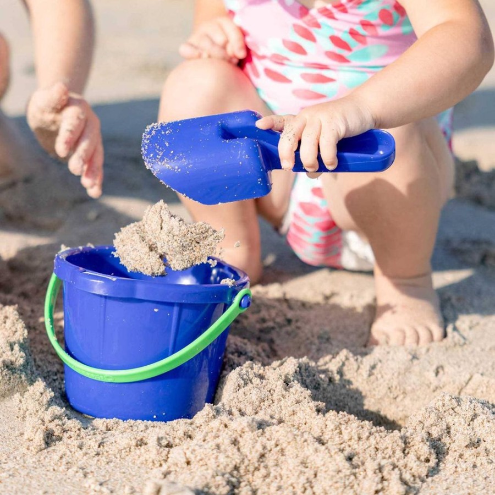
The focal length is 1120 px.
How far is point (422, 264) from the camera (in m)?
1.117
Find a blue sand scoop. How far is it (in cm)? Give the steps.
Location: (242, 156)
Edge pixels: (143, 156), (394, 154)
Apparent span = √((394 − 143)² + (156 − 154)²) = 251 px
True span ≈ 20.3 cm
Distance = focal length × true span / apparent span = 1120 × 20.3 / 251 = 90.6 cm
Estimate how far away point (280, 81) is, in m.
1.143
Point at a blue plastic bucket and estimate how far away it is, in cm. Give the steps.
Location: (142, 335)
Edge pixels: (47, 326), (225, 341)
Apparent span = √((225 − 47)² + (341 − 326)²) = 179 px
True span ≈ 14.3 cm
Distance = focal length × true span / apparent span = 1120 × 14.3 / 179 = 89.5 cm
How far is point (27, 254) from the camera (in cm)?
122.1
